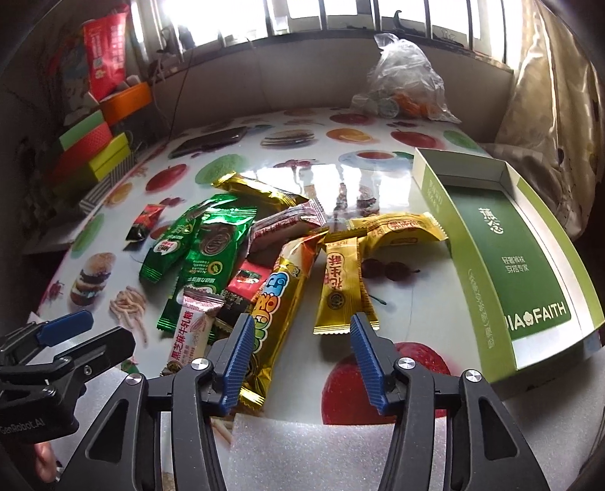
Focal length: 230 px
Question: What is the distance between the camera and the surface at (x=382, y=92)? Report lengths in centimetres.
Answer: ~40.7 centimetres

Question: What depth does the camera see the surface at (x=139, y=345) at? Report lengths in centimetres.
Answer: ~14.4 centimetres

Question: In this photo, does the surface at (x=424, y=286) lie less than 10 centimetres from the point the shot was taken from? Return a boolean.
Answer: False

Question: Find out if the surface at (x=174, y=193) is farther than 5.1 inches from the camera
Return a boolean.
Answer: True

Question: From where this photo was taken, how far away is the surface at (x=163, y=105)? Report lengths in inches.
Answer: ~20.5 inches

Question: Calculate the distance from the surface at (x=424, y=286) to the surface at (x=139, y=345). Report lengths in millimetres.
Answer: ~229 millimetres

